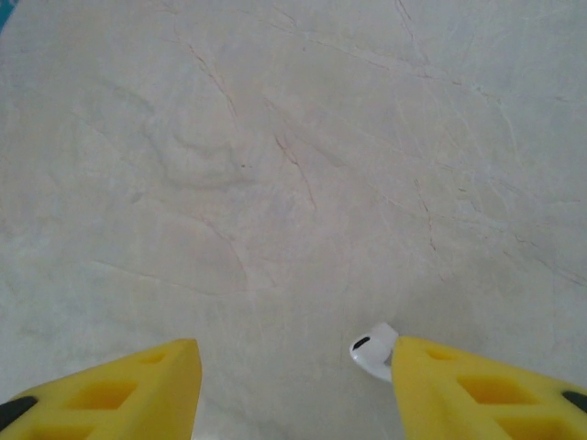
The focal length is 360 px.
**Question:** Is the loose white earbud near (372, 351) less than 100 millimeters from where the fingers end? Write 1 for yes and 0 for no.
**Answer:** 1

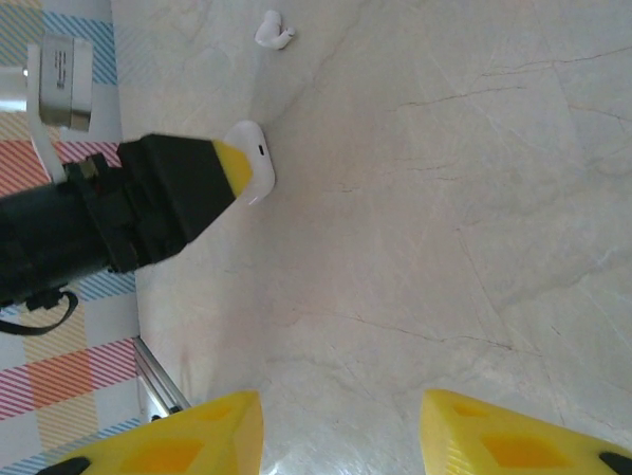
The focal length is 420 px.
**Question:** Is the earbud near (273, 32) less than 500 millimeters from where the fingers end? Write 1 for yes and 0 for no.
**Answer:** 1

